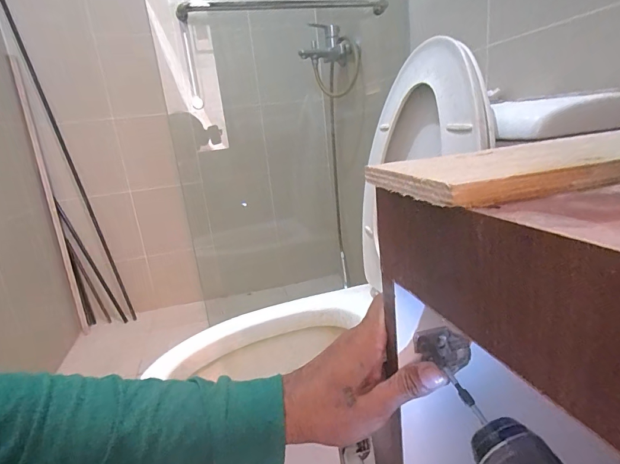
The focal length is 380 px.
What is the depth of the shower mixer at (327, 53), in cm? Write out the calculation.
Endpoints: (298, 52), (352, 52)
Physical size ~ 18.4 cm
Size in pixels = 352 - 298 = 54 px
Distance = focal length * physical size / size in pixels = 380 * 18.4 / 54 = 129.5 cm
